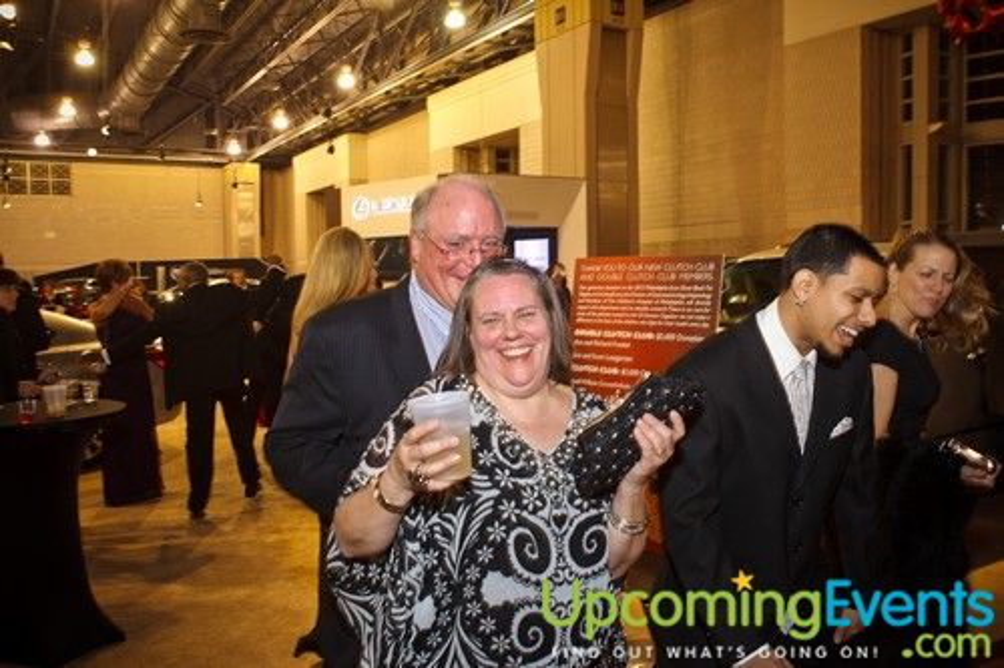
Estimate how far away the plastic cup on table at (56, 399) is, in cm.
374.2
